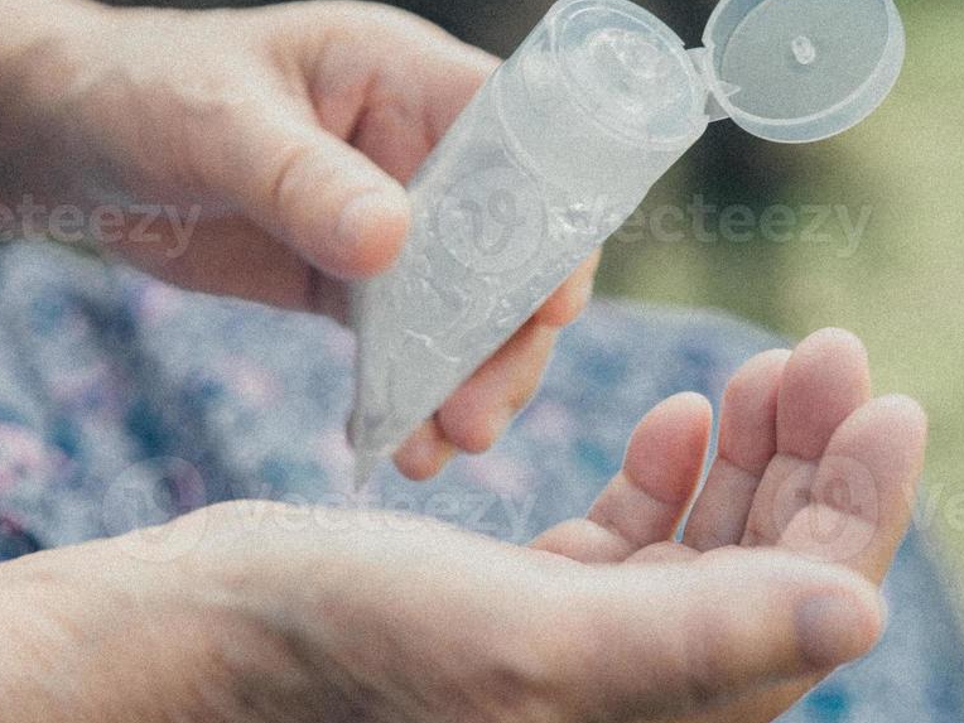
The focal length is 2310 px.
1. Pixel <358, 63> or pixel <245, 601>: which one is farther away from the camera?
Pixel <358, 63>
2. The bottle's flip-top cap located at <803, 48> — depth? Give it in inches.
14.4 inches
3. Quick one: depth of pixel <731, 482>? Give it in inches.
14.6 inches
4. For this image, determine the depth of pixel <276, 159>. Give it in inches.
16.1 inches
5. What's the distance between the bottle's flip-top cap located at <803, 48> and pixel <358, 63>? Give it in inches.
3.8 inches
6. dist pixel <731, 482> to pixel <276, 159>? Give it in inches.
3.8 inches
